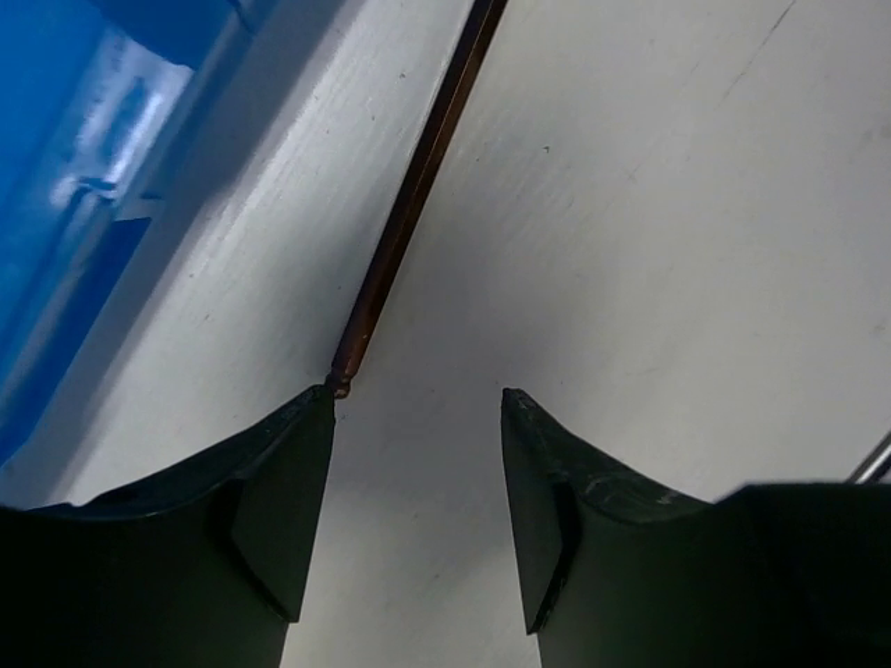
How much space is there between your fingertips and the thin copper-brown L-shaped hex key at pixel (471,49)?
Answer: About 3.8 inches
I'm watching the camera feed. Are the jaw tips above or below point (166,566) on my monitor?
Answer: Above
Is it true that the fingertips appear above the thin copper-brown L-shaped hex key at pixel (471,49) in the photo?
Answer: No
